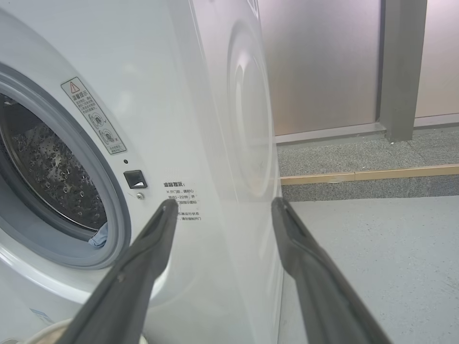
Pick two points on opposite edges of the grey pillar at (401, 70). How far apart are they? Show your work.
Actual size ≈ 15.2 cm
Edges: (379, 69), (419, 71)
Size in the image = √((419 - 379)² + (71 - 69)²) = 40 px
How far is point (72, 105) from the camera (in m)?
0.244
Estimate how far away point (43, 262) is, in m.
0.446
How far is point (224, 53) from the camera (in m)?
0.266
